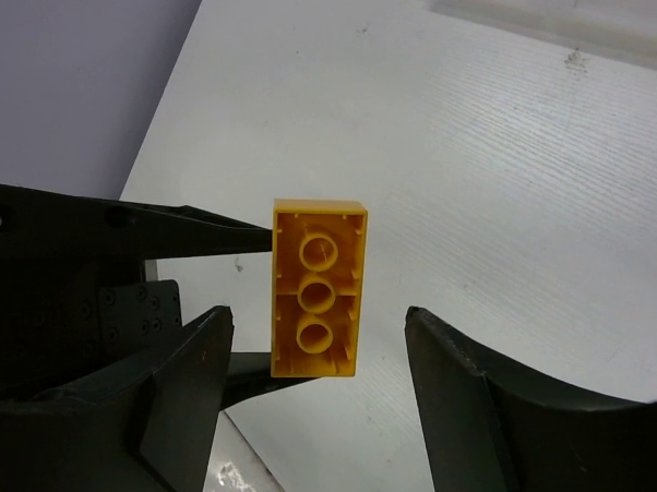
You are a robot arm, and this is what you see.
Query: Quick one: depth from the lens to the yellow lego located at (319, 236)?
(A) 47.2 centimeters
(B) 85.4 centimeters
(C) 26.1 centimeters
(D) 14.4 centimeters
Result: D
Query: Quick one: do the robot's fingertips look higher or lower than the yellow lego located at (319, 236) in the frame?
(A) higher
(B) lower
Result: B
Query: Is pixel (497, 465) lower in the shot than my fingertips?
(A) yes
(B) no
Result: A
